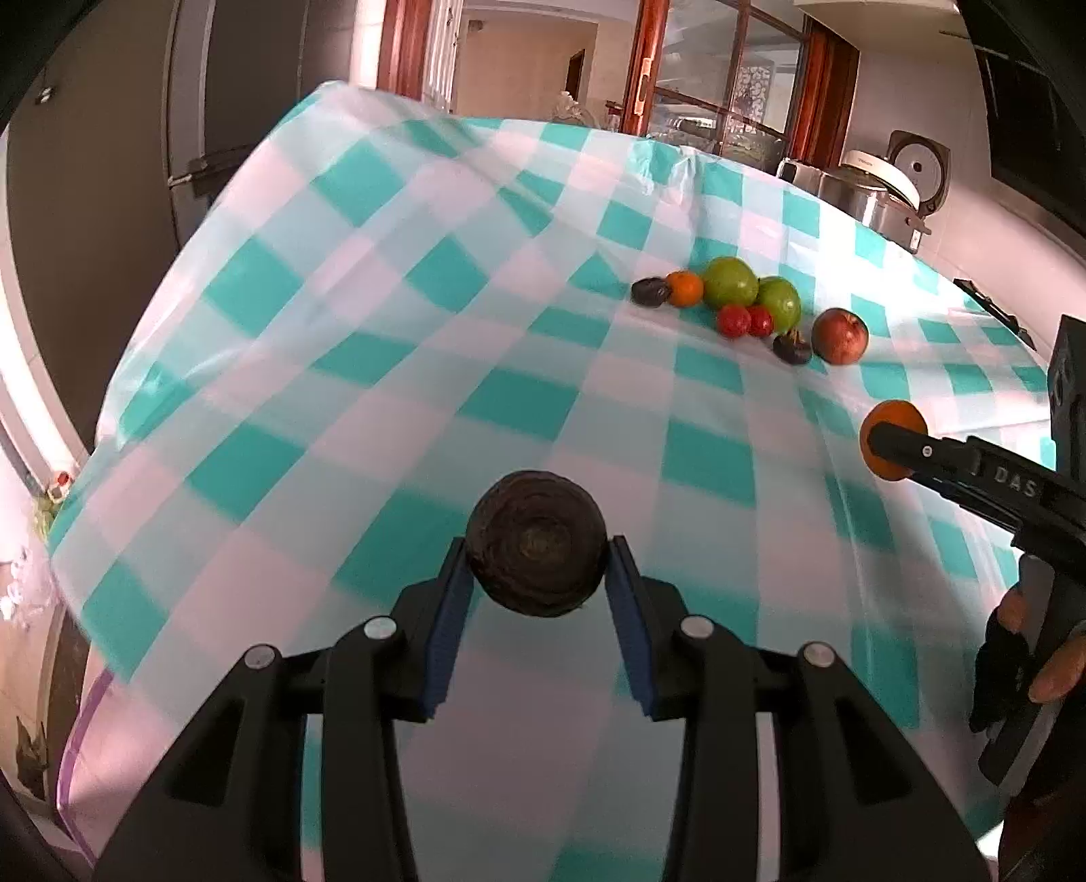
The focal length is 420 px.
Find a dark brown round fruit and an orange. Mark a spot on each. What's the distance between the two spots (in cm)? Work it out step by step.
Dark brown round fruit: pixel (537, 531), depth ≈ 11.3 cm
Orange: pixel (895, 412), depth ≈ 16.2 cm
Difference across the image ≈ 19.3 cm
Depth difference = 16.2 - 11.3 = 4.9 cm
Straight-line distance = √(difference across the image² + depth difference²) = √(19.3² + 4.9²) = 19.9 cm
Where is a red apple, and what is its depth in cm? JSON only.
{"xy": [839, 335], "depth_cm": 34.2}
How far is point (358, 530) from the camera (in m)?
0.16
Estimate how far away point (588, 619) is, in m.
0.15
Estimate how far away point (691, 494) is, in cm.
20.3
